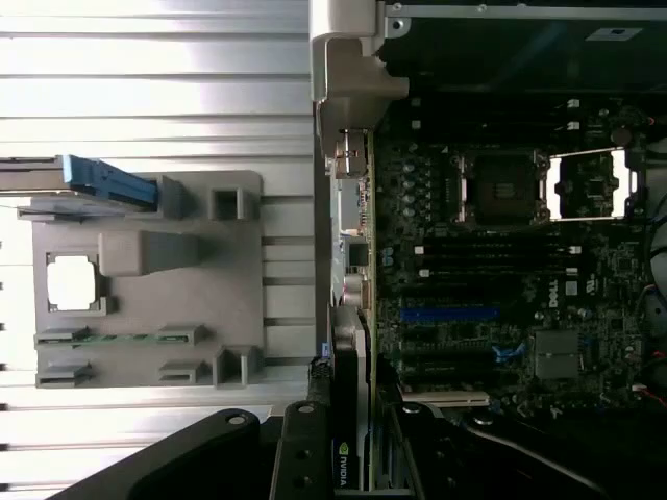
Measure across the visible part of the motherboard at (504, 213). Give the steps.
Physical size ≈ 29.6 cm
Edges: (502, 406), (506, 98)
Apparent size = √((506 - 502)² + (406 - 98)²) = 308 px
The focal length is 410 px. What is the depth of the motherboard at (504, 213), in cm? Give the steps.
Distance = focal length · physical size / apparent size = 410 · 29.6 / 308 = 39.4 cm
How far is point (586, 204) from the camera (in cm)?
39.4
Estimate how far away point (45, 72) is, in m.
0.40
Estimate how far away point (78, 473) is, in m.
0.41
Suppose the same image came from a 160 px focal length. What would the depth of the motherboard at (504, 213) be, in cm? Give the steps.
Distance = focal length · physical size / apparent size = 160 · 29.6 / 308 = 15.4 cm
